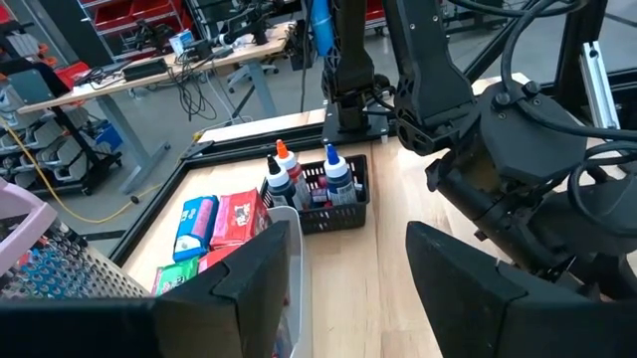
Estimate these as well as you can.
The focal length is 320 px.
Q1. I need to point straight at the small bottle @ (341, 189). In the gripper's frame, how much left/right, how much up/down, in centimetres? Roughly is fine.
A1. right 1, down 9

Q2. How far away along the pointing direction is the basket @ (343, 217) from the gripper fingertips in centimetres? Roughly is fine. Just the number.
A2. 28

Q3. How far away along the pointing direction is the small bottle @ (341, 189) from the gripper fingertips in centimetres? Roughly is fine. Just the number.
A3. 28

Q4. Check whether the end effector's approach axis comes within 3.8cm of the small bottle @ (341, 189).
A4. No.

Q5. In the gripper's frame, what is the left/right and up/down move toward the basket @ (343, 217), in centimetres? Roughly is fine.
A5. right 2, down 13

